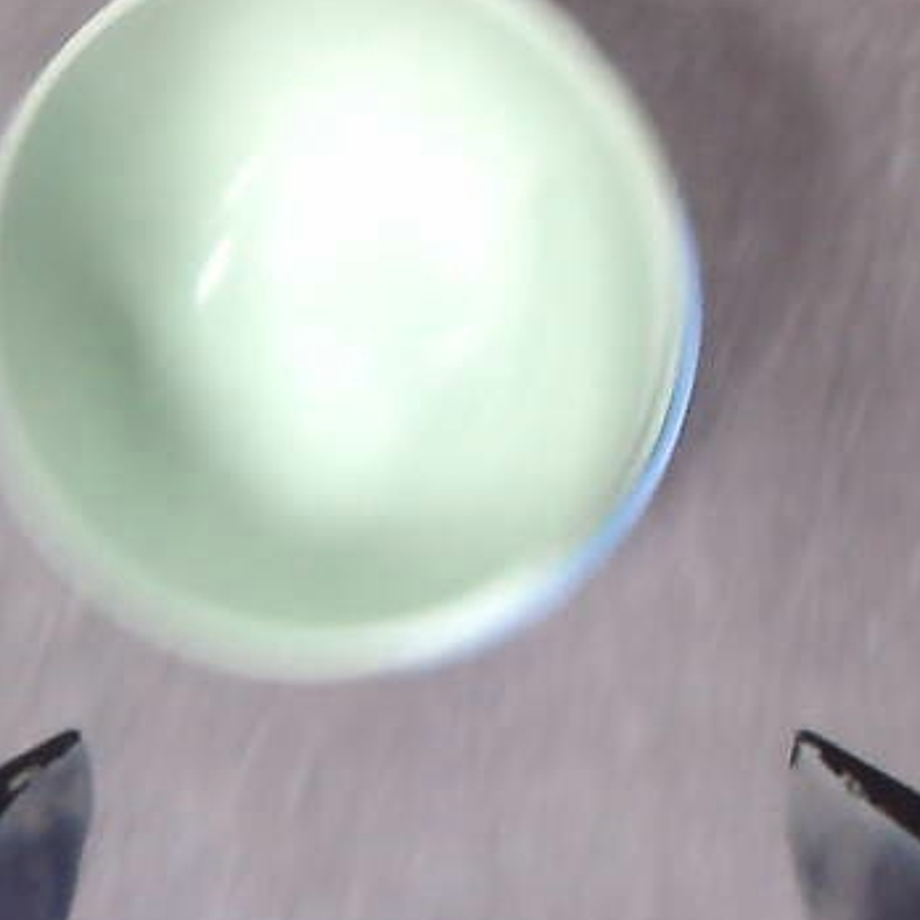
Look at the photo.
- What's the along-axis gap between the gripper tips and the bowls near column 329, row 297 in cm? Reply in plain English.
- Ignoring sideways offset, the bowls are ahead of the fingertips along the approach axis by 18.9 centimetres.
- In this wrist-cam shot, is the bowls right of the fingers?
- nope
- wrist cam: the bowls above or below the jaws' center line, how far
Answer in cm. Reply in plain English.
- The end-effector-frame vertical offset from the gripper line to the bowls comes out to 1.9 centimetres up.
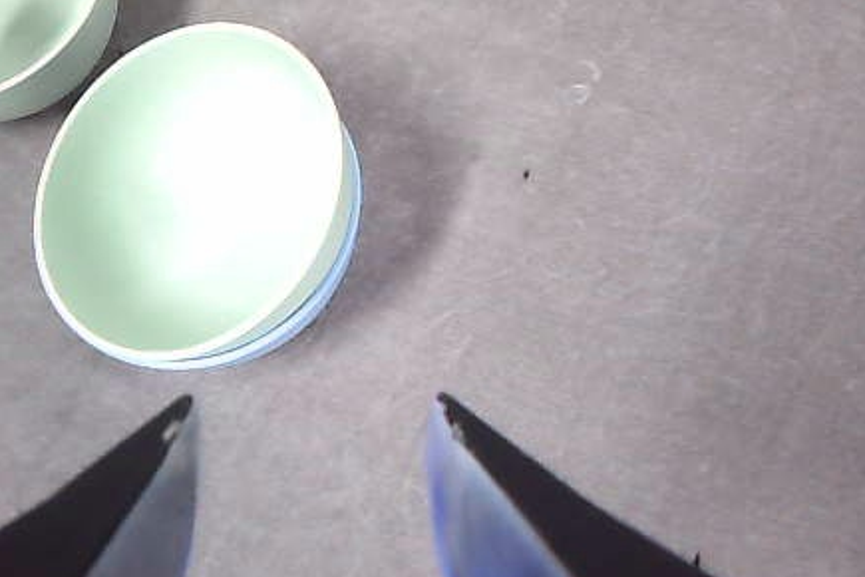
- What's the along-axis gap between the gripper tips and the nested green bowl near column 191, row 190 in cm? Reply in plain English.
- Ignoring sideways offset, the nested green bowl is ahead of the fingertips along the approach axis by 27.6 centimetres.
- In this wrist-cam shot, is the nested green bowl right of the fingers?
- nope
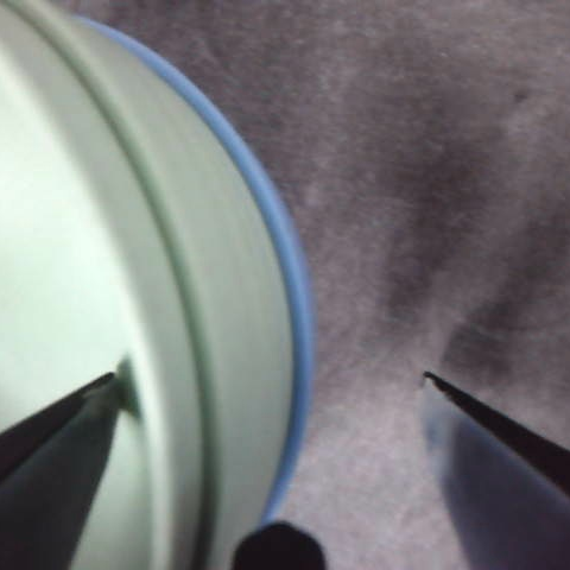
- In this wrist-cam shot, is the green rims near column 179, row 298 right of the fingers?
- nope
